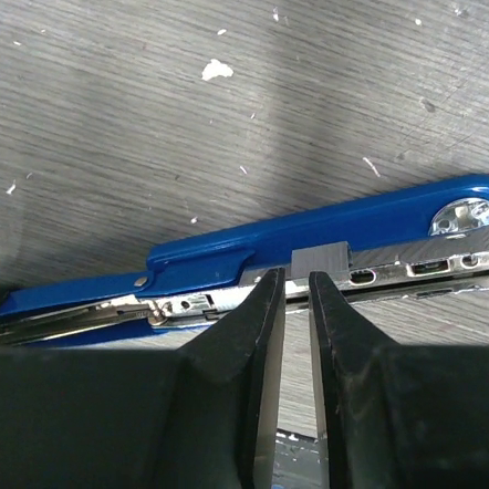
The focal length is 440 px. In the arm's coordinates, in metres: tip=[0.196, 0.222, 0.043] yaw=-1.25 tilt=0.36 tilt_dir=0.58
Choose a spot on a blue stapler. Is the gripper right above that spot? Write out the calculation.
Blue stapler: pixel (435, 239)
Spot straight below the gripper: (299, 261)
Error right in the picture ≈ 0.047 m
Error up in the picture ≈ 0.012 m
Picture right, in the arm's axes = (cos(yaw), sin(yaw)) = (cos(-1.25), sin(-1.25)) = (0.315, -0.949)
Picture up, in the arm's axes = (-sin(yaw), cos(yaw)) = (0.949, 0.315)
Move = error right × picture right + error up × picture up = 0.047 × (0.315, -0.949) + 0.012 × (0.949, 0.315) = (0.026, -0.041) m
Goal = tip + move = (0.196, 0.222) + (0.026, -0.041) = (0.222, 0.181) m
Distance to move = √(0.026² + (-0.041)²) = 0.049 m
Lined up (within 0.02 m)? 0.049 ≥ 0.02, so no
